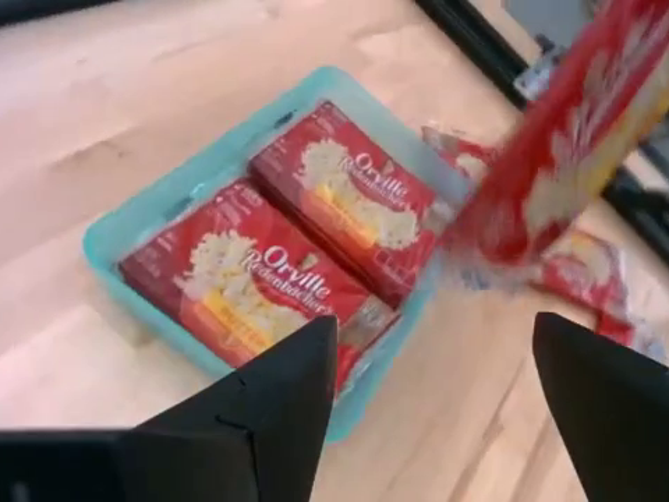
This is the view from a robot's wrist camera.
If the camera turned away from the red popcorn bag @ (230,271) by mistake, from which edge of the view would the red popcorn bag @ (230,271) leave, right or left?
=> Left.
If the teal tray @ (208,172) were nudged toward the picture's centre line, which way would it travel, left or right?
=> Right.
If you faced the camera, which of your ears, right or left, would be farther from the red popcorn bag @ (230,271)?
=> Left.
